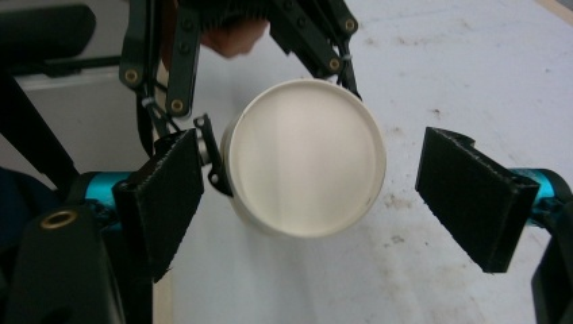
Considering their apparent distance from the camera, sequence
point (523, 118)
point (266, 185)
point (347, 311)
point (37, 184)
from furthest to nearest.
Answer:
1. point (37, 184)
2. point (523, 118)
3. point (347, 311)
4. point (266, 185)

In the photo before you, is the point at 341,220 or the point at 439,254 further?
the point at 439,254

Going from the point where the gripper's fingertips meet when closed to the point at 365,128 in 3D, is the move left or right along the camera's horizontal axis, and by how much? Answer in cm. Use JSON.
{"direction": "right", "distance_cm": 2.3}

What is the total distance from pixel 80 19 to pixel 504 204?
16.35 inches

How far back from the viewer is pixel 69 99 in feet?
3.825

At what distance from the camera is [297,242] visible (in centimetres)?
21.4

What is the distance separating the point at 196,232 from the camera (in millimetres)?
220

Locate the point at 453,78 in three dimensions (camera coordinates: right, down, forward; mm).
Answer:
(181, -90, 316)

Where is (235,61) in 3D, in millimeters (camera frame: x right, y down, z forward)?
(-58, -115, 337)

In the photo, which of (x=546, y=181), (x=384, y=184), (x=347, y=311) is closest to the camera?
(x=546, y=181)

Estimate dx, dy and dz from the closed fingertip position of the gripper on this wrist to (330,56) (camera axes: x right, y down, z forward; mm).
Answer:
(13, -58, 31)

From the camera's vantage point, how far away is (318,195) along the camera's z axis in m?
0.117

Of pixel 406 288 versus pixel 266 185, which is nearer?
pixel 266 185

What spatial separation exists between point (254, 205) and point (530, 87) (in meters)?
0.349

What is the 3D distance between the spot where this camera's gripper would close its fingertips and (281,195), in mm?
13

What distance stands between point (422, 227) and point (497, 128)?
13.8 centimetres

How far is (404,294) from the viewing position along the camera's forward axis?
0.193 metres

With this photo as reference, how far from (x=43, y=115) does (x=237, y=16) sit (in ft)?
4.354

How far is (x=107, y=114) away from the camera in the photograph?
1119mm

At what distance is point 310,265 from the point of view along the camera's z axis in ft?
0.672

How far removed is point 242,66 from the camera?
331 millimetres

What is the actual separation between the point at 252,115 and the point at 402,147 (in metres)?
0.191

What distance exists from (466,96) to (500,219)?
28.0 centimetres

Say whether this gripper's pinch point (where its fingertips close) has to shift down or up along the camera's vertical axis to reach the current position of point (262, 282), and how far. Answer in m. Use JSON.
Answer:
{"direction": "down", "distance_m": 0.076}

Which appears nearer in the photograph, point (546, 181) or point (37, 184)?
point (546, 181)

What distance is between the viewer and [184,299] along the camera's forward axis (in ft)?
0.634

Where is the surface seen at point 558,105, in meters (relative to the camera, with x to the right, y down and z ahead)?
(0.273, -0.056, 0.292)
